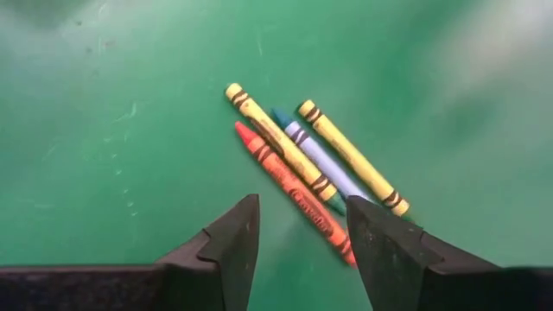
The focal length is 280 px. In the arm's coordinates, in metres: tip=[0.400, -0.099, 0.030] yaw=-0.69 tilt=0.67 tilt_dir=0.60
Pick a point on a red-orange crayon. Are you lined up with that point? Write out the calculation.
Red-orange crayon: pixel (312, 207)
Spot straight below the gripper: (286, 214)
Gap right in the image ≈ 0.011 m
Gap up in the image ≈ 0.003 m
Image right, in the arm's axes = (cos(yaw), sin(yaw)) = (cos(-0.69), sin(-0.69)) = (0.771, -0.637)
Image up, in the arm's axes = (-sin(yaw), cos(yaw)) = (0.637, 0.771)
Move = gap right × image right + gap up × image up = 0.011 × (0.771, -0.637) + 0.003 × (0.637, 0.771) = (0.010, -0.005) m
Goal = tip + move = (0.400, -0.099) + (0.010, -0.005) = (0.410, -0.104) m
Length of the move = √(0.010² + (-0.005)²) = 0.011 m
Lined up (within 0.02 m)? 0.011 < 0.02, so yes
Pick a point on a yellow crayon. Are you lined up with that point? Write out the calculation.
Yellow crayon: pixel (386, 193)
Spot straight below the gripper: (286, 214)
Gap right in the image ≈ 0.051 m
Gap up in the image ≈ 0.010 m
Image right, in the arm's axes = (cos(yaw), sin(yaw)) = (cos(-0.69), sin(-0.69)) = (0.771, -0.637)
Image up, in the arm's axes = (-sin(yaw), cos(yaw)) = (0.637, 0.771)
Move = gap right × image right + gap up × image up = 0.051 × (0.771, -0.637) + 0.010 × (0.637, 0.771) = (0.046, -0.025) m
Goal = tip + move = (0.400, -0.099) + (0.046, -0.025) = (0.446, -0.124) m
Length of the move = √(0.046² + (-0.025)²) = 0.052 m
Lined up (within 0.02 m)? 0.052 ≥ 0.02, so no
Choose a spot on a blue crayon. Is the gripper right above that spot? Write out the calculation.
Blue crayon: pixel (306, 142)
Spot straight below the gripper: (286, 214)
Gap right in the image ≈ 0.009 m
Gap up in the image ≈ 0.036 m
Image right, in the arm's axes = (cos(yaw), sin(yaw)) = (cos(-0.69), sin(-0.69)) = (0.771, -0.637)
Image up, in the arm's axes = (-sin(yaw), cos(yaw)) = (0.637, 0.771)
Move = gap right × image right + gap up × image up = 0.009 × (0.771, -0.637) + 0.036 × (0.637, 0.771) = (0.030, 0.022) m
Goal = tip + move = (0.400, -0.099) + (0.030, 0.022) = (0.430, -0.077) m
Length of the move = √(0.030² + 0.022²) = 0.037 m
Lined up (within 0.02 m)? 0.037 ≥ 0.02, so no
